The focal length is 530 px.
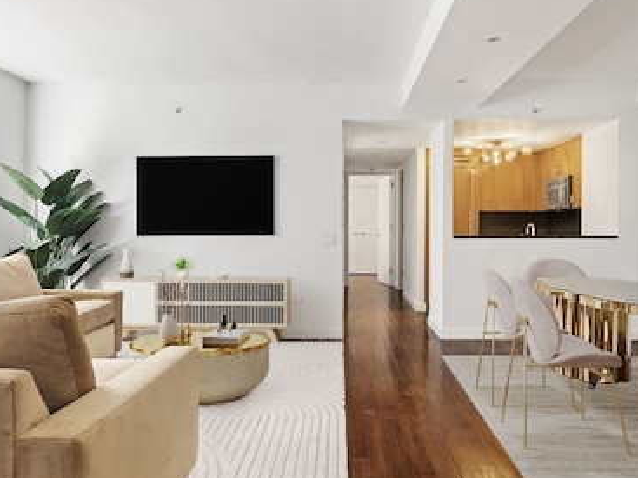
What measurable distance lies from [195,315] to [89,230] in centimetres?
152

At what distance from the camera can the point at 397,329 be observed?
18.9 ft

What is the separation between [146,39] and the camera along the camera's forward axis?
4176mm

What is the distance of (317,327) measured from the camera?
17.8 ft

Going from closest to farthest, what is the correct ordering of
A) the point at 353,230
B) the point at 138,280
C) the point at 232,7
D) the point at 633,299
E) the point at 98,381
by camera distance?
the point at 98,381 → the point at 633,299 → the point at 232,7 → the point at 138,280 → the point at 353,230

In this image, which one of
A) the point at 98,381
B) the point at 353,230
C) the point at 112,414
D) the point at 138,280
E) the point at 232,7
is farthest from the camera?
the point at 353,230

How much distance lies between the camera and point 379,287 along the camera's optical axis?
943cm

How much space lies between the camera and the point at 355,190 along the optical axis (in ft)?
37.8

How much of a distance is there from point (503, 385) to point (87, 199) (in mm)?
4311

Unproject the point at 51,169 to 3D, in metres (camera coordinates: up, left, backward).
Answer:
(0.72, 2.77, -5.59)

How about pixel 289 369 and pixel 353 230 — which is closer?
pixel 289 369

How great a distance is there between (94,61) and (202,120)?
112cm

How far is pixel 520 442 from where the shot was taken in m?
2.73

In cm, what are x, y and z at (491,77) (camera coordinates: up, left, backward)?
(131, -140, -418)

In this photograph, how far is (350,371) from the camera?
4.14 metres

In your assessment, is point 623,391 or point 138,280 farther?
point 138,280

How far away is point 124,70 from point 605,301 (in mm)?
4491

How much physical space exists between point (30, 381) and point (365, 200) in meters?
10.4

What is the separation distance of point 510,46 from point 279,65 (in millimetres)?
2113

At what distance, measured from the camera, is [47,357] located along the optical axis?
1469 millimetres

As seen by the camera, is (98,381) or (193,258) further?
(193,258)

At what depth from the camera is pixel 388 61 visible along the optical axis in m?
4.60

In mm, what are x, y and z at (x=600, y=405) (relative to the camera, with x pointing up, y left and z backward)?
(-1056, -1789, -3263)
